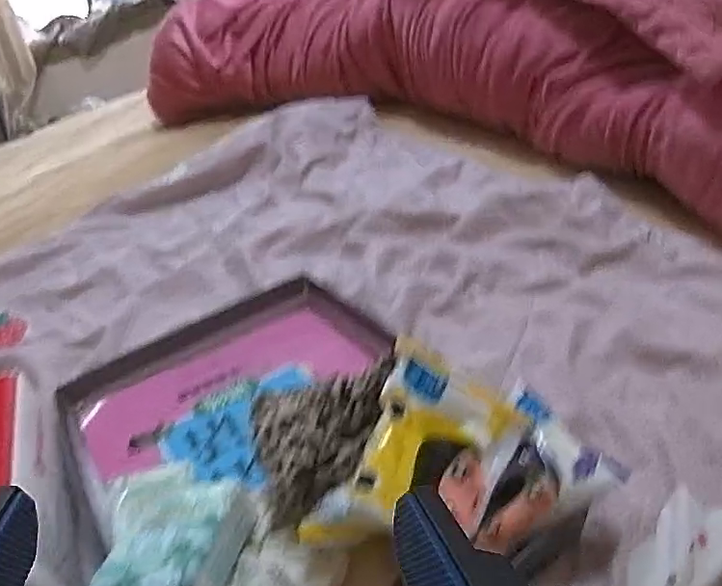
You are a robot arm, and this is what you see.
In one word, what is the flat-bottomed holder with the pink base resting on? Cloth
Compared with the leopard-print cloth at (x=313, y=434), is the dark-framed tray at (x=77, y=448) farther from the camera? yes
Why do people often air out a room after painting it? They do it to clear away the fumes and help the paint dry.
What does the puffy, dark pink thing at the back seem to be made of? It seems to be made of soft, gathered fabric.
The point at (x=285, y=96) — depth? around 107.8 centimetres
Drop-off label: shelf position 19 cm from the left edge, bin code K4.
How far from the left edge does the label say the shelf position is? The label says it is 19 cm from the left edge.
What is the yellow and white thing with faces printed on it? A shiny printed packet
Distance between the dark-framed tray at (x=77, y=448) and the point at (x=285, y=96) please around 86.0 centimetres
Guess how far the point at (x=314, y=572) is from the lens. around 23.7 centimetres
